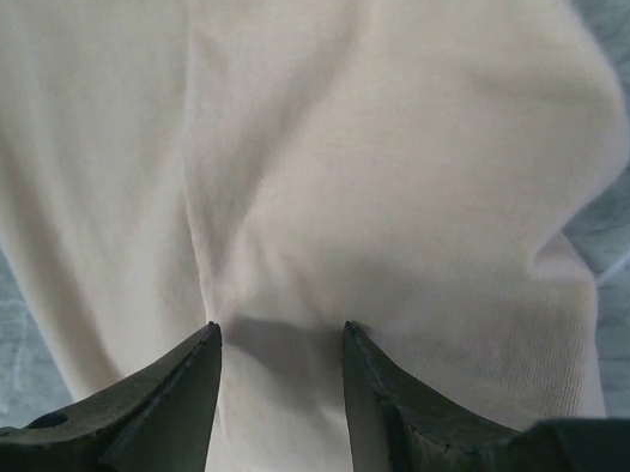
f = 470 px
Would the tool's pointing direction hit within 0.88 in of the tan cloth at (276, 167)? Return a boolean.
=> False
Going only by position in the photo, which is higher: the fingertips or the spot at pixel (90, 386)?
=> The fingertips.
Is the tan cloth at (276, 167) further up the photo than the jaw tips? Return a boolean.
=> True.
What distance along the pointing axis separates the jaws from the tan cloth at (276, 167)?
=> ~3.6 cm.
